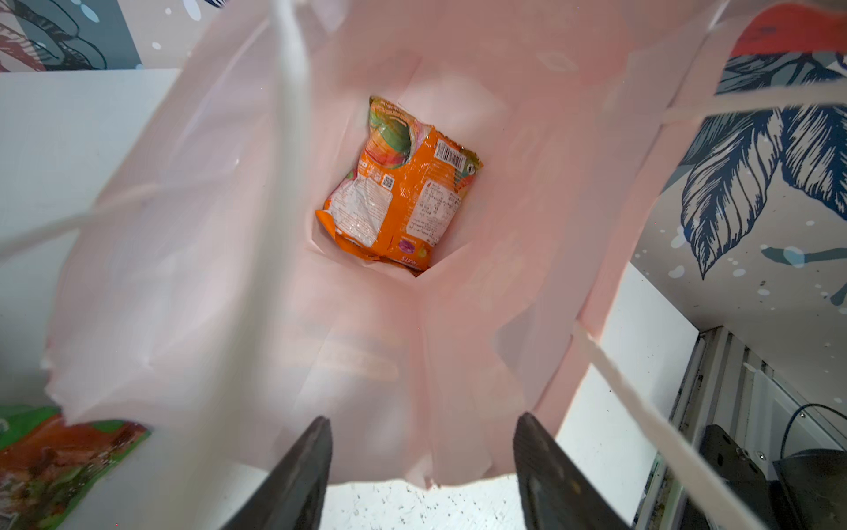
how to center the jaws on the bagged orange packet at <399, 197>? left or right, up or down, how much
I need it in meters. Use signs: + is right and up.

[-0.019, 0.006]

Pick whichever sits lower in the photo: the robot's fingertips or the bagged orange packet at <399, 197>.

The robot's fingertips

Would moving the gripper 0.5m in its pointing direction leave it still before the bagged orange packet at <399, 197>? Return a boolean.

False

